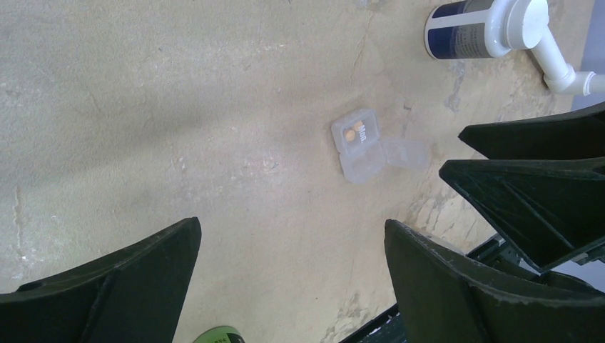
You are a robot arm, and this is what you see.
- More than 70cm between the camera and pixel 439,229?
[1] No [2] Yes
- [1] No
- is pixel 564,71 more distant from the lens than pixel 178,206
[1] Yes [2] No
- [1] Yes
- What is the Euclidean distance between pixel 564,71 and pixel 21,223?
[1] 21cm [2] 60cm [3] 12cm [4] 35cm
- [2] 60cm
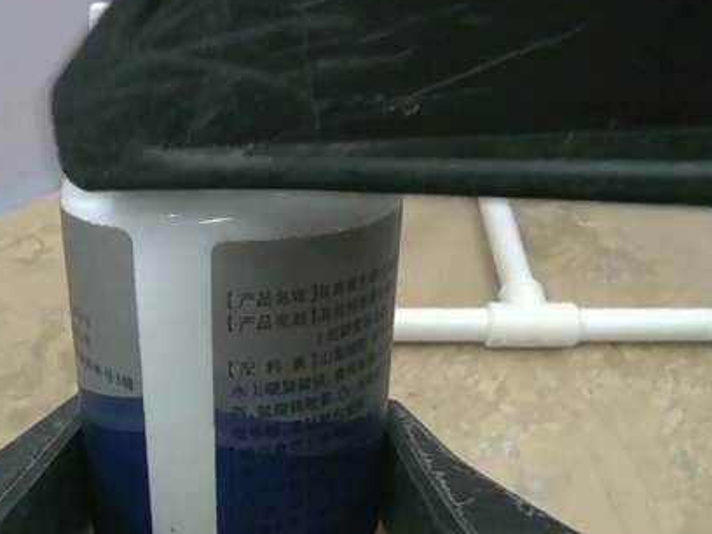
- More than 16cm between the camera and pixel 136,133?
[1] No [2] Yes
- [1] No
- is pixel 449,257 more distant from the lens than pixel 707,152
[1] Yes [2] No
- [1] Yes
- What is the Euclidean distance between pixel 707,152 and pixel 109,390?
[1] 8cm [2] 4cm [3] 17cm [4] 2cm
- [1] 8cm
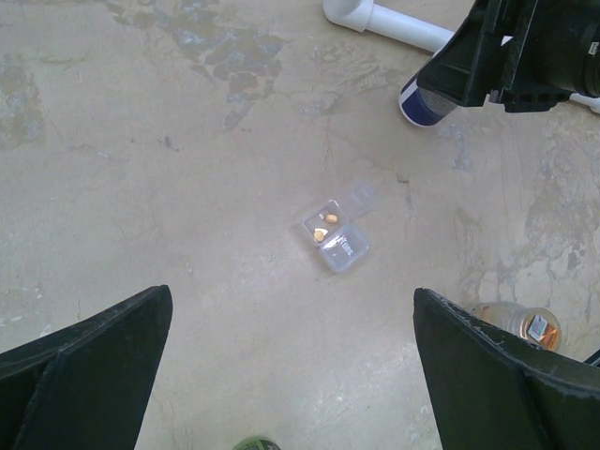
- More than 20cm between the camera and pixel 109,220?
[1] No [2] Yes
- [2] Yes
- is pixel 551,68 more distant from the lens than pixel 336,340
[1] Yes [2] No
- [2] No
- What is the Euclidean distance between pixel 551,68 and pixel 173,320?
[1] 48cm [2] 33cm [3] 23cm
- [2] 33cm
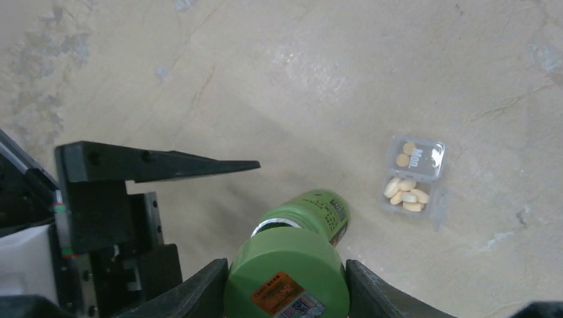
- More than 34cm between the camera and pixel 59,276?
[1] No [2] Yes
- [1] No
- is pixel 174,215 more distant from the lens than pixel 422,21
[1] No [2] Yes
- [2] Yes
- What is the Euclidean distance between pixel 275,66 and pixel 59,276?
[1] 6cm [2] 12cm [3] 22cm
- [3] 22cm
